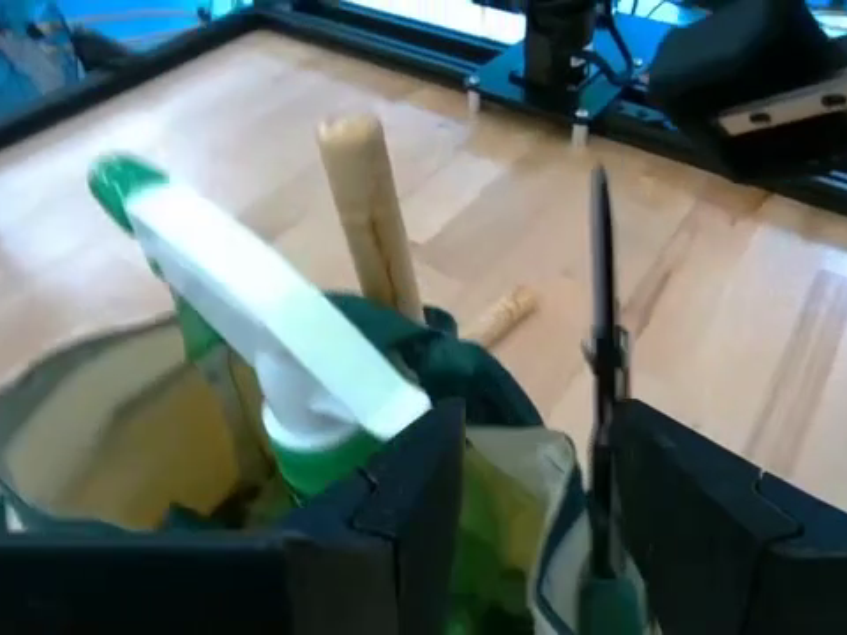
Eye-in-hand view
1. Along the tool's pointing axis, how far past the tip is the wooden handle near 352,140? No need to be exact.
6 cm
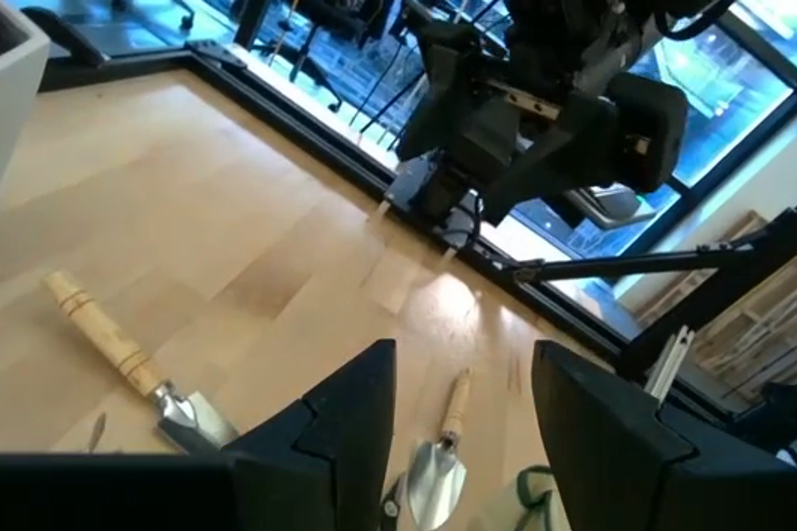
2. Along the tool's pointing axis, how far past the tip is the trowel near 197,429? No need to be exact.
15 cm
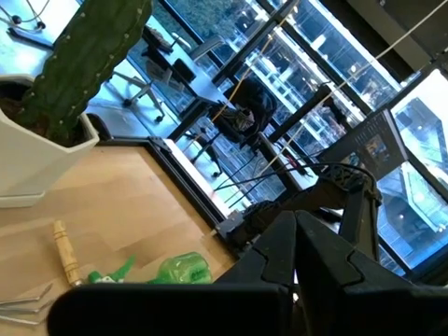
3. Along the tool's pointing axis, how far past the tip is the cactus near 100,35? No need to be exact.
29 cm
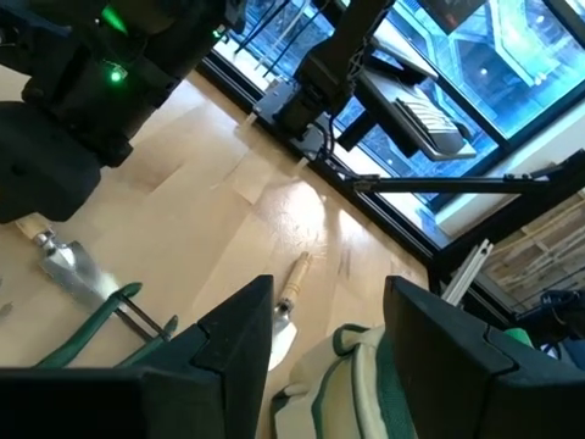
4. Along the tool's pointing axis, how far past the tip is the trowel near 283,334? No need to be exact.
22 cm
